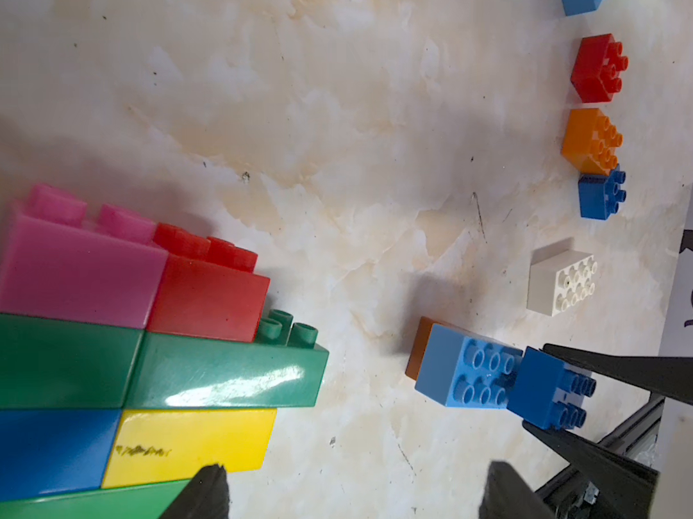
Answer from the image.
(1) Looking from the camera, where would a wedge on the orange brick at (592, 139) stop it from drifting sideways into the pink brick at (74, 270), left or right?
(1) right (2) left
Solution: (2)
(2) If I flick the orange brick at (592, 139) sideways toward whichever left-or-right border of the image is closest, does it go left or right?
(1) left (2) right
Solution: (2)
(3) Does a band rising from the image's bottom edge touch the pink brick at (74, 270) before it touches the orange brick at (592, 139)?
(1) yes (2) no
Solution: (1)
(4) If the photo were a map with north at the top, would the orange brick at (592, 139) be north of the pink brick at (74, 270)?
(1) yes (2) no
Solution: (1)
